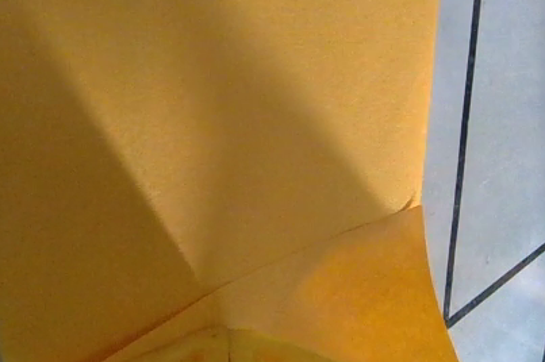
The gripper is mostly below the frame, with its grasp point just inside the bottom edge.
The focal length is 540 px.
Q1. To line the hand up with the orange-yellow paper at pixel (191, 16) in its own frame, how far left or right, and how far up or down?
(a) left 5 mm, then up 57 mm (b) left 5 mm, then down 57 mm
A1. (a)

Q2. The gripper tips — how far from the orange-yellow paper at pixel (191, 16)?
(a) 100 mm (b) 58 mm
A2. (b)

